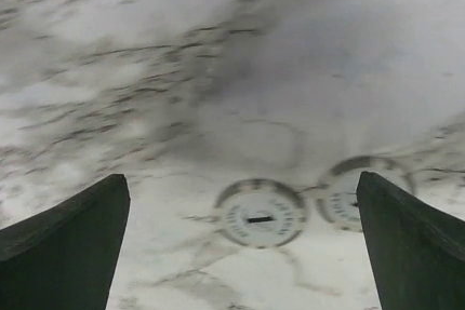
(1) Jaw opening for the grey-and-white round poker chip at (261, 212)?
1: 5.7 cm 2: 2.6 cm 3: 3.8 cm 4: 1.7 cm
Solution: 3
(2) Tell me how far into the scene the grey-and-white round poker chip at (261, 212) sits, measured from the camera.
1: 8.2 cm 2: 18.5 cm 3: 12.3 cm
Solution: 2
